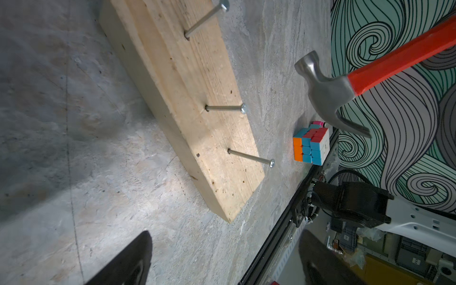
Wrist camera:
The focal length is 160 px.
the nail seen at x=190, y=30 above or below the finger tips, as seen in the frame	Above
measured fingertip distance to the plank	11.0 cm
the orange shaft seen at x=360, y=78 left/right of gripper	Right
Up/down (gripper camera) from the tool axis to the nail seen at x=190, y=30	Up
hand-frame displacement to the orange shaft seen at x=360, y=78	12.3 cm to the right, 7.3 cm up and 9.2 cm forward
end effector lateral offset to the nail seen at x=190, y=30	2.5 cm to the left
